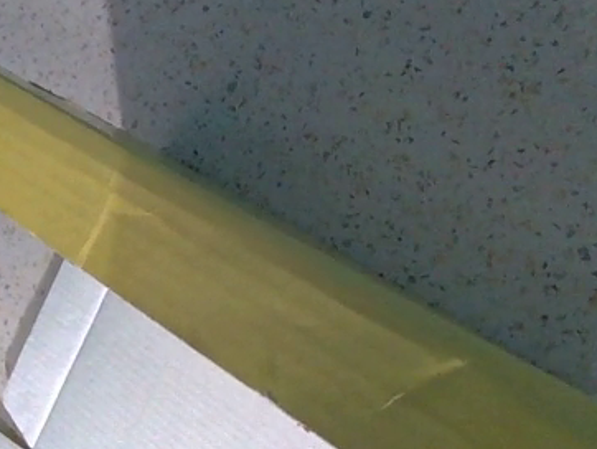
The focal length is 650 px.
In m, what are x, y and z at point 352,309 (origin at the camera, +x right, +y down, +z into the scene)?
(0.009, 0.015, 0.114)

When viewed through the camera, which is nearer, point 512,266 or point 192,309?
point 192,309

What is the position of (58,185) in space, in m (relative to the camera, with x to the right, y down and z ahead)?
(-0.054, -0.009, 0.143)

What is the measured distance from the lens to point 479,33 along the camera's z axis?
0.248 metres

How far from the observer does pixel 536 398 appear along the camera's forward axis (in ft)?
0.334

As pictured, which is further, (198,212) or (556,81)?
(556,81)

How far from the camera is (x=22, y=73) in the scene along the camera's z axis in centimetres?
32.9

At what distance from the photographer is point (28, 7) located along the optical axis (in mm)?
332

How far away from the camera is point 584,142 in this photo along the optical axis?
0.757 ft

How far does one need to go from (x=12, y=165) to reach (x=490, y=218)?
6.45 inches

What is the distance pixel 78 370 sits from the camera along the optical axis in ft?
0.977

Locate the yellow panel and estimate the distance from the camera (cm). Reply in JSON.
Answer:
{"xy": [259, 314], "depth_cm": 12.1}

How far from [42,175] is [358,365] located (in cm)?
8.5

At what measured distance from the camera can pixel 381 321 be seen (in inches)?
4.41

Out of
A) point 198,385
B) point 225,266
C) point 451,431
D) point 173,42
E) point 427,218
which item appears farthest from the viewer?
point 173,42

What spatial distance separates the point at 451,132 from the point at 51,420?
22.5 cm

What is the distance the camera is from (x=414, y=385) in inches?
4.25

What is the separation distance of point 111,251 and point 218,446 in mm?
158
